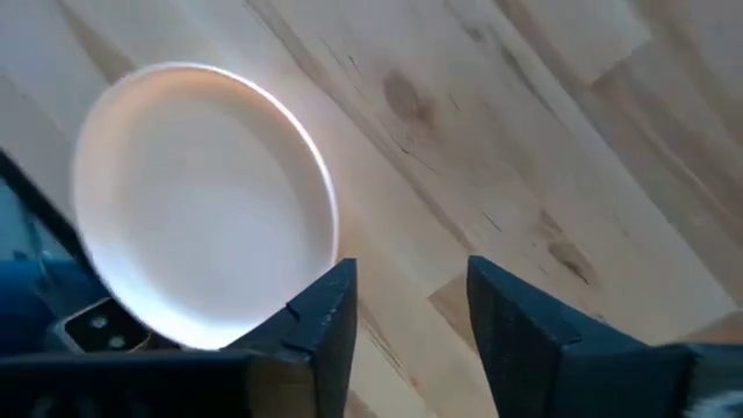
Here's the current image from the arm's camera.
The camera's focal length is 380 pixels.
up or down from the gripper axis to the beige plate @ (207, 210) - Down.
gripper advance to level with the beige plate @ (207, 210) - 145 mm.
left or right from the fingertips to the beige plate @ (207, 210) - Left.
